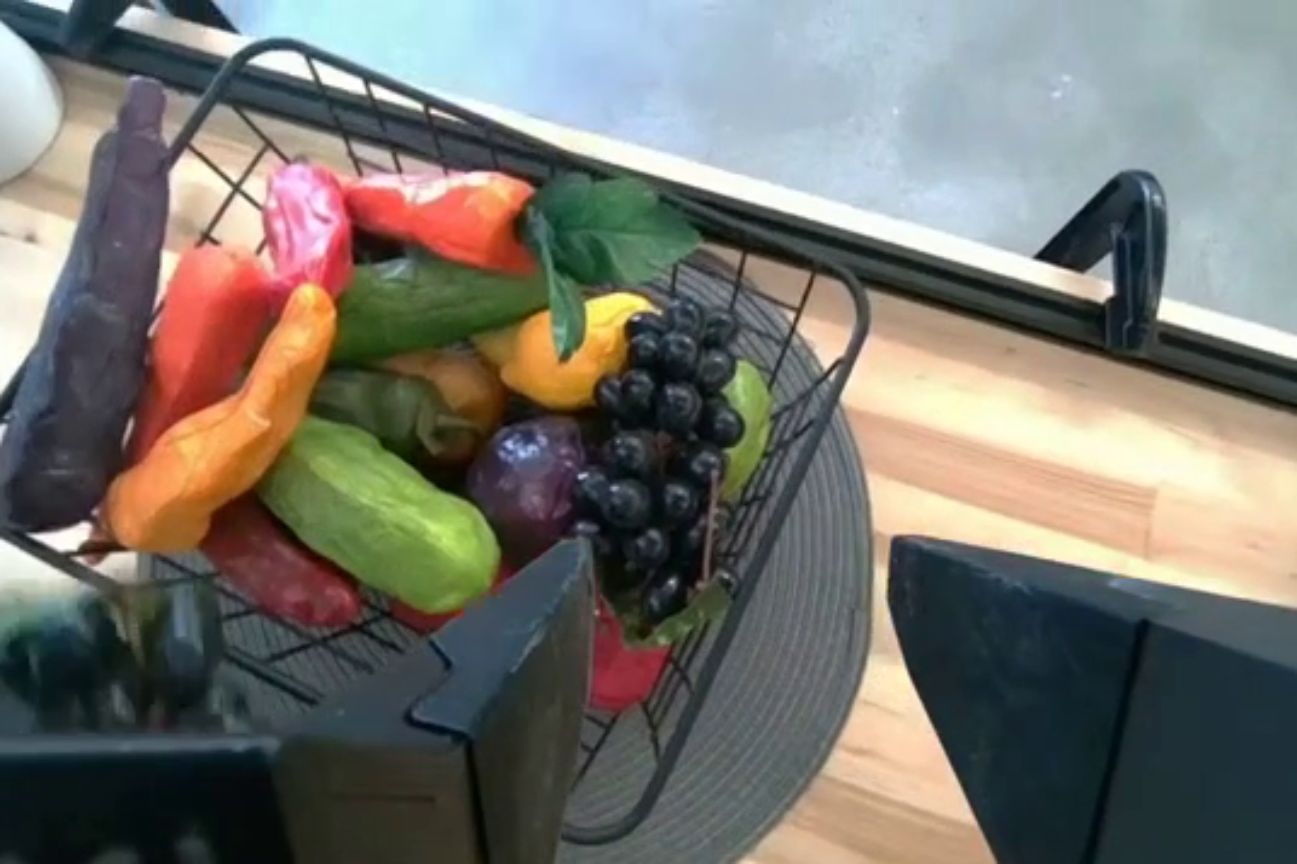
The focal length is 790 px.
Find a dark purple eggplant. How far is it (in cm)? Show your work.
Location: (73, 400)
Endpoints: (36, 532), (161, 122)
Apparent size = sqrt((161 - 36)^2 + (532 - 122)^2) = 429 px
True size ≈ 15.8 cm
Distance = focal length * true size / apparent size = 790 * 15.8 / 429 = 29.1 cm
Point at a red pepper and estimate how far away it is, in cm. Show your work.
Location: (451, 214)
Endpoints: (440, 175), (440, 255)
Apparent size = 255 - 175 = 80 px
True size ≈ 3.3 cm
Distance = focal length * true size / apparent size = 790 * 3.3 / 80 = 32.6 cm
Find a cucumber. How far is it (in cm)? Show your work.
Location: (419, 301)
Endpoints: (423, 253), (443, 345)
Apparent size = sqrt((443 - 423)^2 + (345 - 253)^2) = 94 px
True size ≈ 4.1 cm
Distance = focal length * true size / apparent size = 790 * 4.1 / 94 = 34.5 cm
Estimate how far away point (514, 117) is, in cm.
46.0
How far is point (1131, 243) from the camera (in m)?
0.395
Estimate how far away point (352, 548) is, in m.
0.294
